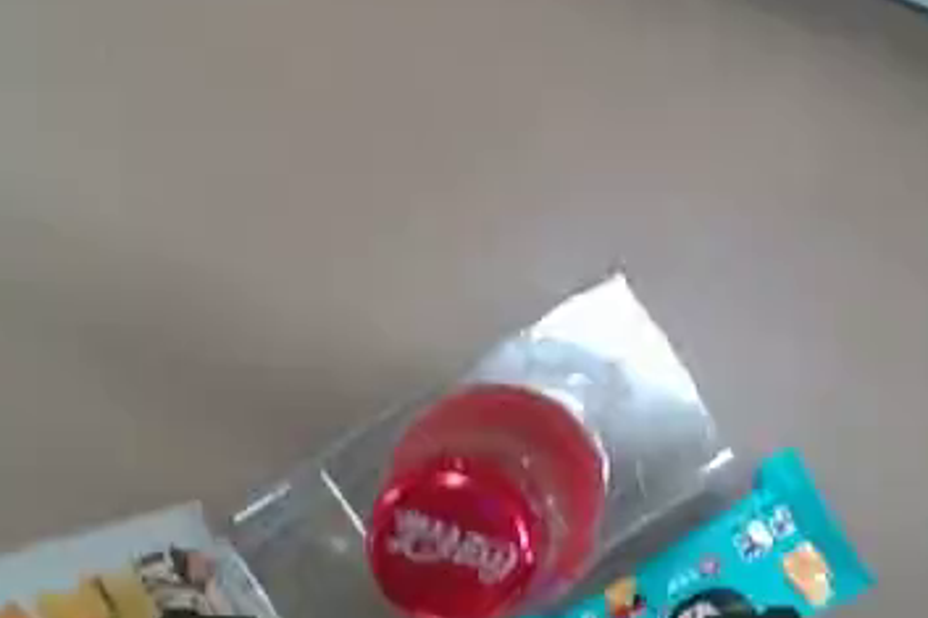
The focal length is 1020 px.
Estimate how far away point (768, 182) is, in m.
0.49
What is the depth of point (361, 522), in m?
0.35
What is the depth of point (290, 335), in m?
0.49
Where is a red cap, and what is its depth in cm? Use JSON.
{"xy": [456, 543], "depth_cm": 15.9}
